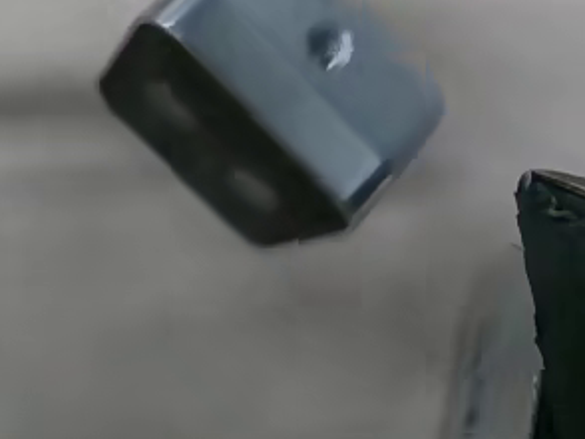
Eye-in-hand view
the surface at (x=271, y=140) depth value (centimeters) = 11
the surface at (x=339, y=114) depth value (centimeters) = 11
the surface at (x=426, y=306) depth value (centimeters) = 15
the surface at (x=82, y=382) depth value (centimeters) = 12
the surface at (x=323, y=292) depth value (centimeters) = 14
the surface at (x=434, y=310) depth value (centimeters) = 15
